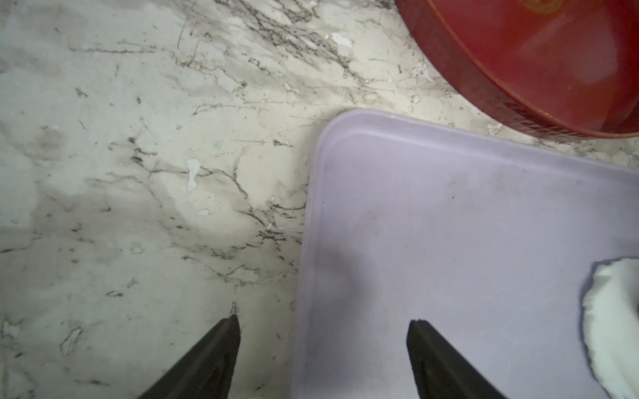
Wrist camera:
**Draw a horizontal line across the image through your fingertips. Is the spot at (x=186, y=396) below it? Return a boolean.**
true

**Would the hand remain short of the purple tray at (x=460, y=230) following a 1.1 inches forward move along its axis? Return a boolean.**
true

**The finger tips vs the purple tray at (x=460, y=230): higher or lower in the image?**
lower

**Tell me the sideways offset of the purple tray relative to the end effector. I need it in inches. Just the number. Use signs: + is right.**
+3.5

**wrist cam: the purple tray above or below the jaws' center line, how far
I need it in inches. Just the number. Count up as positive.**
+0.4

